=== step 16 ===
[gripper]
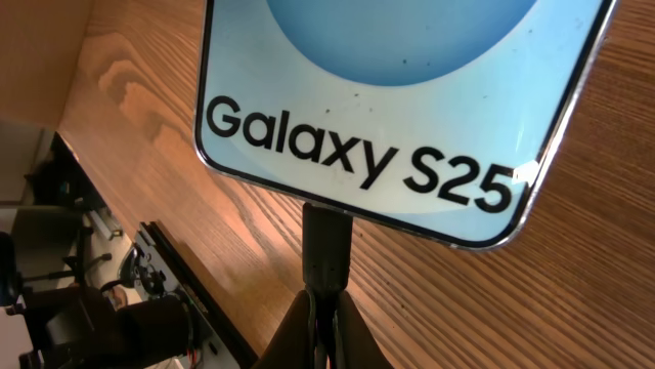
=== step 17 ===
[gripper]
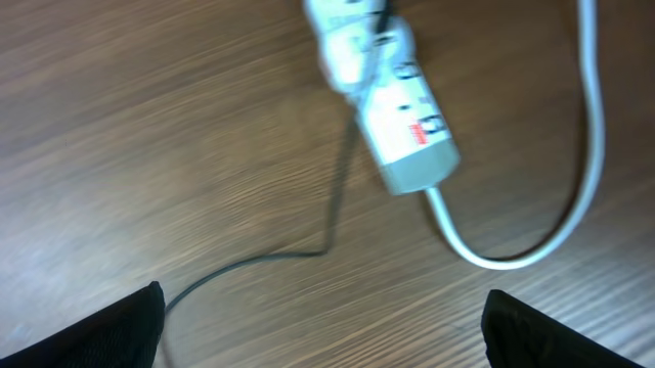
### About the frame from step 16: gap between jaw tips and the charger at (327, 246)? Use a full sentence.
Measured from the fingertips, the charger at (327, 246) is 2.2 centimeters away.

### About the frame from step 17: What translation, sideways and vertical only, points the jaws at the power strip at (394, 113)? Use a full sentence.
Pointing the fingers straight at the power strip at (394, 113) calls for a shift of 6.0 centimeters to the right and 0.7 centimeters up.

